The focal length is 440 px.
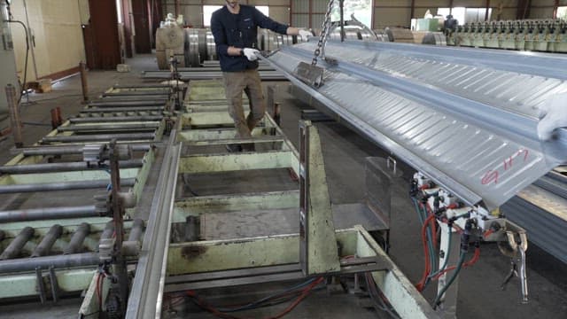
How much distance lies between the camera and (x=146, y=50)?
56.3ft

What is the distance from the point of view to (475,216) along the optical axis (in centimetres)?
122

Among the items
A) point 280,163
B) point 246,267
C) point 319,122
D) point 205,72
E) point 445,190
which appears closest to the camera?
point 445,190

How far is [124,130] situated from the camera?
4.02 metres

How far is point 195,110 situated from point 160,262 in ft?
9.66

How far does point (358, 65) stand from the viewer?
2904mm

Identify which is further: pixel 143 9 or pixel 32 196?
pixel 143 9

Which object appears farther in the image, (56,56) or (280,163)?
(56,56)

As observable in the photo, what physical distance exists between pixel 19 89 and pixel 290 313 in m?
5.46

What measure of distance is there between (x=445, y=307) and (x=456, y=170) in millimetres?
548

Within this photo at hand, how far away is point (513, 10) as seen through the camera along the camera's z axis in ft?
65.3

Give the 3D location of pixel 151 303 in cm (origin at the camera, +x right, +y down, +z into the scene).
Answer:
(-39, 42, 130)

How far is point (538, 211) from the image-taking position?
2.21 m

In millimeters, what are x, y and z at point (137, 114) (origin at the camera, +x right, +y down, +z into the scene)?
(-1429, -439, 4332)

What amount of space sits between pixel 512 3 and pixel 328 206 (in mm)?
22045

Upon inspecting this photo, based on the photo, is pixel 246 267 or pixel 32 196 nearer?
pixel 246 267

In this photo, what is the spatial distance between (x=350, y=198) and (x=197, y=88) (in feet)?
11.1

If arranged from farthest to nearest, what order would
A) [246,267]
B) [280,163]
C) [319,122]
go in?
[319,122] → [280,163] → [246,267]

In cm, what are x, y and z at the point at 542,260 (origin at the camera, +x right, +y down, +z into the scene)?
(134, 52, 228)

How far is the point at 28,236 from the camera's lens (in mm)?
2047

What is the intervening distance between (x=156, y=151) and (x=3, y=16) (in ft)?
11.5

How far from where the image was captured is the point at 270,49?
29.9 ft

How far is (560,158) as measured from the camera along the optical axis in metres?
1.04
